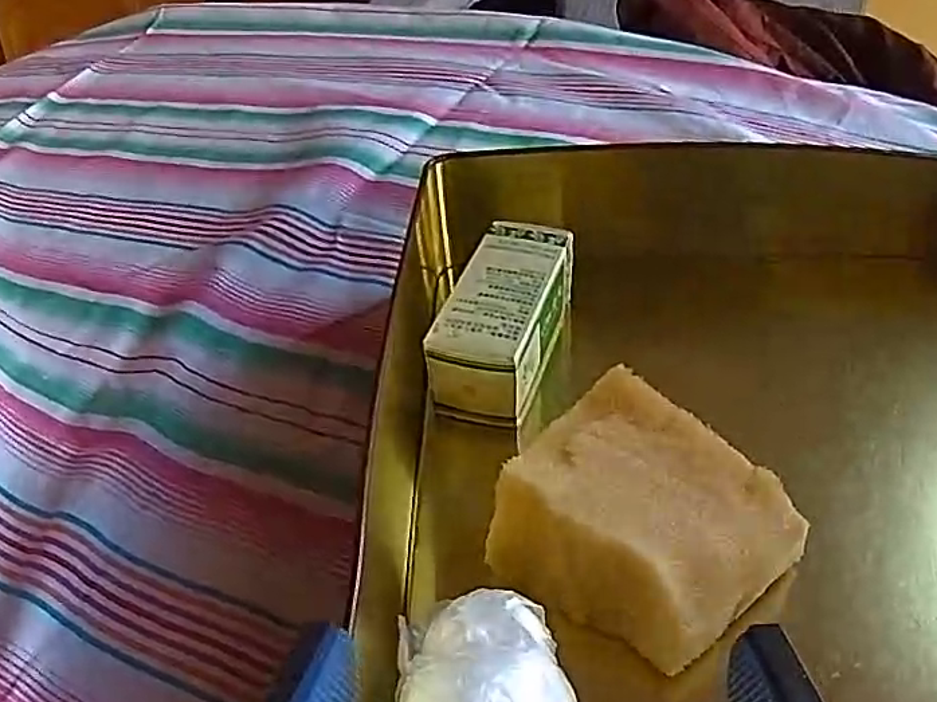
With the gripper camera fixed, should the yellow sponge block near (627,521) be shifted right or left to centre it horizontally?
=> Left.
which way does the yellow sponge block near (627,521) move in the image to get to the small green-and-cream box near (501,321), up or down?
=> Up.
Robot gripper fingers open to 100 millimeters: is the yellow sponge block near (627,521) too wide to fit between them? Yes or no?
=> No.
